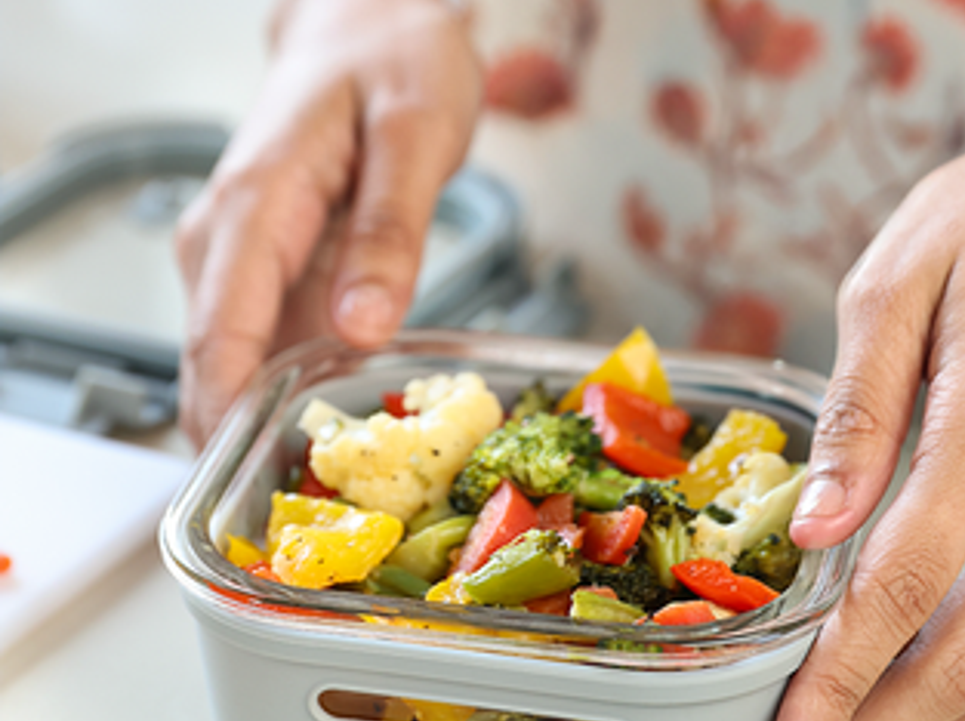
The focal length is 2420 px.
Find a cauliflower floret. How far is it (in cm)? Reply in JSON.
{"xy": [402, 445], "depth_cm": 57.7}
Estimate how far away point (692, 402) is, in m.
0.627
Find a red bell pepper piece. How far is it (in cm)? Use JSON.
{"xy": [497, 528], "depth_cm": 55.2}
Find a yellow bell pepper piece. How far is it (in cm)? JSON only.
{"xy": [328, 540], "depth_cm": 54.4}
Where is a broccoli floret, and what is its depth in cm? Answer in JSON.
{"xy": [528, 460], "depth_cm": 56.7}
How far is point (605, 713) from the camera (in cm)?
51.7
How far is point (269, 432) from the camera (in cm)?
60.1
